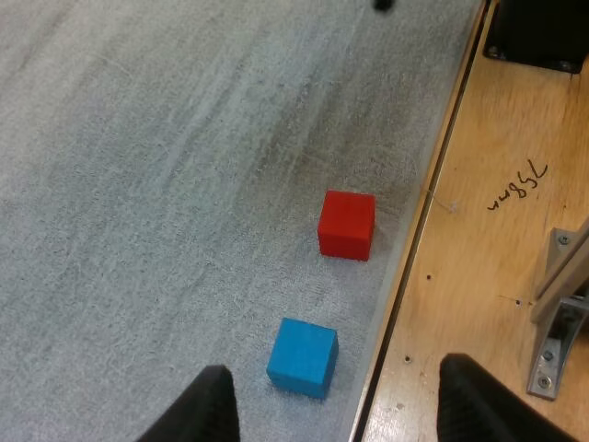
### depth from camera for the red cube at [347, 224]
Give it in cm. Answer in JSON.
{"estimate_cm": 43.0}

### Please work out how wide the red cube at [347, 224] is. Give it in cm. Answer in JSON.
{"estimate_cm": 4.2}

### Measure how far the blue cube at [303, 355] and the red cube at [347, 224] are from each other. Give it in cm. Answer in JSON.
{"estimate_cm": 10.8}

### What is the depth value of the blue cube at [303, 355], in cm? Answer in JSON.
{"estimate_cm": 38.1}

